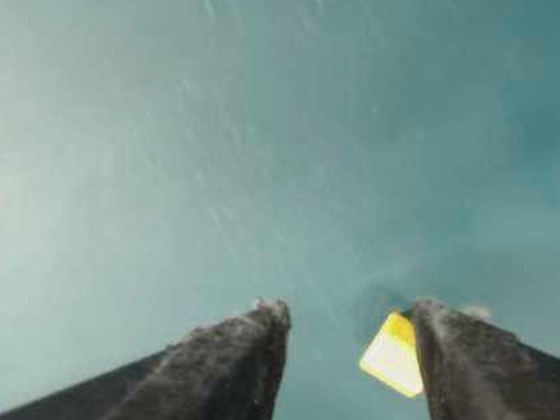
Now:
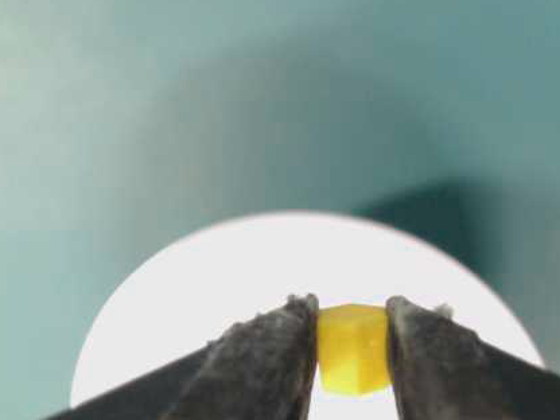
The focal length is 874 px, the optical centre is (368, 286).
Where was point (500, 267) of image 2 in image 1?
out of view
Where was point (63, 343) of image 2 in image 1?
out of view
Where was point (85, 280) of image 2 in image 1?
out of view
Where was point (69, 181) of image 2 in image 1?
out of view
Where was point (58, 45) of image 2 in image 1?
out of view
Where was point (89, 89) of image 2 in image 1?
out of view
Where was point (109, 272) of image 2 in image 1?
out of view
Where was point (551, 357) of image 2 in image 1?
out of view
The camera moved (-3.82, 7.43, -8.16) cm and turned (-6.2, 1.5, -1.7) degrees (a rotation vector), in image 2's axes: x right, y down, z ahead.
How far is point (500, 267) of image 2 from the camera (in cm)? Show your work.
In image 1: out of view, so can't triangulate
Estimated depth ≈ 33.6 cm
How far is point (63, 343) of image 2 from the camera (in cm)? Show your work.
In image 1: out of view, so can't triangulate
Estimated depth ≈ 36.6 cm
